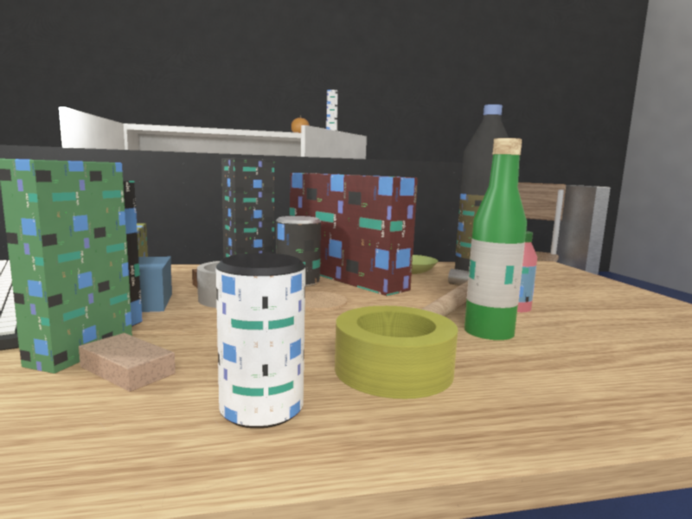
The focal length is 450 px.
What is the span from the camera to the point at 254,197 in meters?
0.77

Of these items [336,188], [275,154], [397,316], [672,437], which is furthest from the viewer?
[275,154]

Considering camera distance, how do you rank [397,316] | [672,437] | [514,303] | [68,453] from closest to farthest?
1. [68,453]
2. [672,437]
3. [397,316]
4. [514,303]

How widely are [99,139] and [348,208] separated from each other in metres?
1.02

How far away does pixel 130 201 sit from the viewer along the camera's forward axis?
52.0 centimetres

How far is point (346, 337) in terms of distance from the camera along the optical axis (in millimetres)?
405

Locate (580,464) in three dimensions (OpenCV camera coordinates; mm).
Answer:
(159, 139, 309)

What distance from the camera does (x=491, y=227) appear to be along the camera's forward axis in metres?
0.51

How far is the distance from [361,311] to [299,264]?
0.15m

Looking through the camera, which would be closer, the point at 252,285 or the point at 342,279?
the point at 252,285

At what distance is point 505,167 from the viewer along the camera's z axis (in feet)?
1.68

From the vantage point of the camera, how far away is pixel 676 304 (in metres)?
0.71

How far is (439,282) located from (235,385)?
1.782ft

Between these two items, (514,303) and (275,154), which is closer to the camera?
(514,303)

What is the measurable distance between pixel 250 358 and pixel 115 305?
232 millimetres

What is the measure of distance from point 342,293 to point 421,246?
2.194 ft

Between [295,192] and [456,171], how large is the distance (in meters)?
0.63

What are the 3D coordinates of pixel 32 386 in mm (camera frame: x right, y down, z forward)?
(-269, 109, 390)

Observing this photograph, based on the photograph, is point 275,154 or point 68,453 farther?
point 275,154

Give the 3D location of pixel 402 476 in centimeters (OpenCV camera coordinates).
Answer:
(3.6, 13.8, 29.0)

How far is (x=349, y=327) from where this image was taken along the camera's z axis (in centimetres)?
42.0

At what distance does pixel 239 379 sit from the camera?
12.89 inches

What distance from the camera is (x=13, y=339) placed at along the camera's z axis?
462 millimetres
